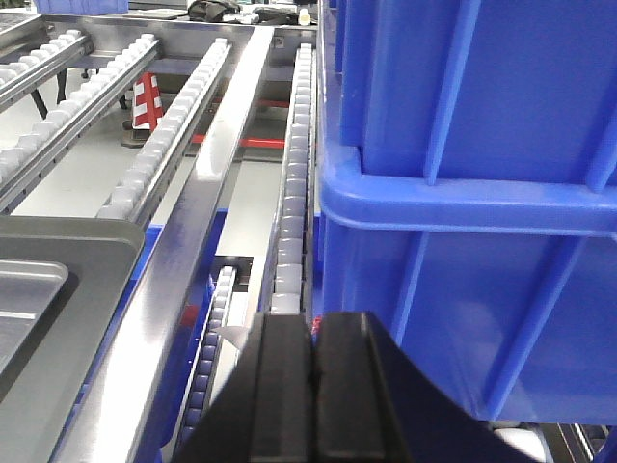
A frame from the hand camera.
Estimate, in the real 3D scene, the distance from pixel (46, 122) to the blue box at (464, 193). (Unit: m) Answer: Roughly 0.611 metres.
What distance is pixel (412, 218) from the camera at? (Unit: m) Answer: Around 0.200 metres.
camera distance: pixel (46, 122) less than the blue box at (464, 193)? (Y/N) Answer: N.
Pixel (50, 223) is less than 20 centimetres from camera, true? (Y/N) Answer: N.
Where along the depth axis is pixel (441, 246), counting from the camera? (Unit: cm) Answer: Maybe 22.4 centimetres.
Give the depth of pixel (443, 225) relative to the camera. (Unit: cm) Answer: Roughly 20.1 centimetres from the viewpoint.
